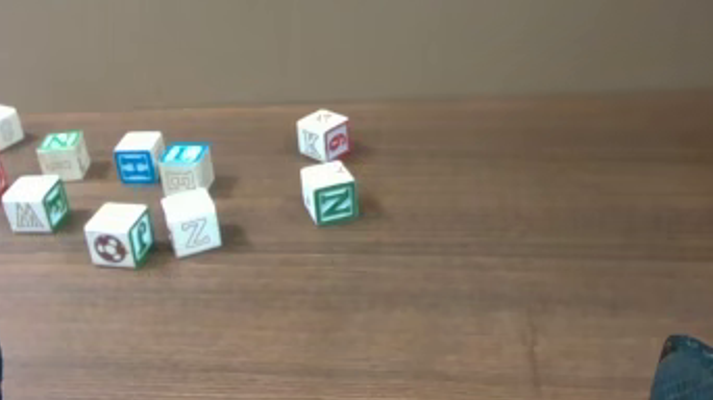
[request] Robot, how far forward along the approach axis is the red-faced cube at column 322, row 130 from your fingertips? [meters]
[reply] Approx. 0.400 meters.
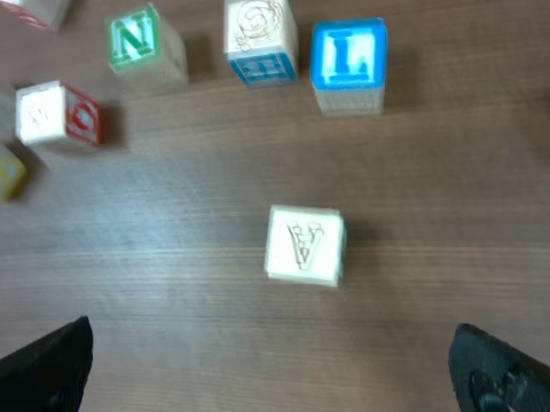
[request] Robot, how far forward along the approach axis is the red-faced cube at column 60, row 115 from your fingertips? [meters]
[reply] Approx. 0.129 meters.
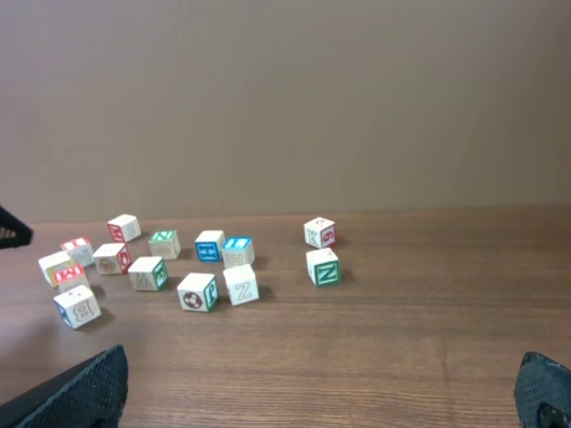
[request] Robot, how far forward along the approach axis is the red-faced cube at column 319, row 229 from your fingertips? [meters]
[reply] Approx. 0.400 meters.
